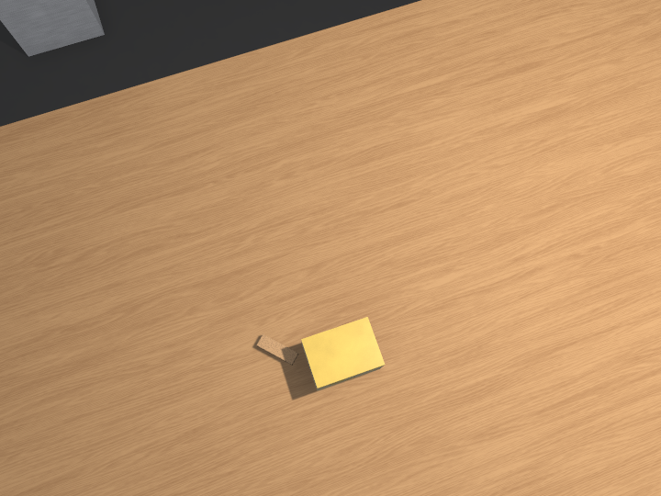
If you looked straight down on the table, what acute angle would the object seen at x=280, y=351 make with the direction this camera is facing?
approx. 67°
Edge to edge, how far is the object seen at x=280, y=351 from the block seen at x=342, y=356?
approx. 0.9 centimetres
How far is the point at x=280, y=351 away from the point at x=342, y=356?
approx. 10.1 centimetres
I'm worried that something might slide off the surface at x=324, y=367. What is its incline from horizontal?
approx. 0°
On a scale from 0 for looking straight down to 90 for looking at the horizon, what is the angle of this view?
approx. 16°
